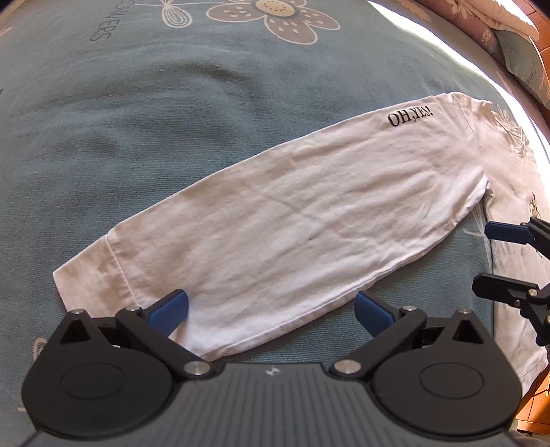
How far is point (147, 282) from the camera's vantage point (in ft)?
0.465

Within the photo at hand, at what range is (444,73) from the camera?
299 millimetres

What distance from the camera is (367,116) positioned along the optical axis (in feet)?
0.694

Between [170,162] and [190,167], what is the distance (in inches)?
0.63

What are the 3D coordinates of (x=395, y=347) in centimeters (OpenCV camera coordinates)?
(3.9, 3.6, 6.8)

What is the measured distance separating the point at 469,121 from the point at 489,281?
288mm

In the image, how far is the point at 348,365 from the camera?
0.201ft

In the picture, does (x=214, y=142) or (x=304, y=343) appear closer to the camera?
(x=304, y=343)

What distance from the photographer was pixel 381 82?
0.238m

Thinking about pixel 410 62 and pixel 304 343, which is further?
pixel 410 62

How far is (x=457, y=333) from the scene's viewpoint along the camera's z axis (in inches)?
2.83

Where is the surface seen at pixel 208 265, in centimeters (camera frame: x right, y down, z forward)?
(-3.9, 2.1, 15.4)

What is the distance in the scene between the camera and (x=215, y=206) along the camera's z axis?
0.536 ft

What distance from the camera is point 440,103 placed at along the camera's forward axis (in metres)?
0.260

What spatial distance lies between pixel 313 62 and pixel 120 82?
0.190 meters

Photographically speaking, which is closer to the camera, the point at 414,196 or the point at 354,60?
the point at 414,196

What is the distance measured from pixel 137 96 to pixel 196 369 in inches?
8.20

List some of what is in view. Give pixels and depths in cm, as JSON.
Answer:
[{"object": "blue bedspread", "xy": [138, 120], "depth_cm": 16.6}]
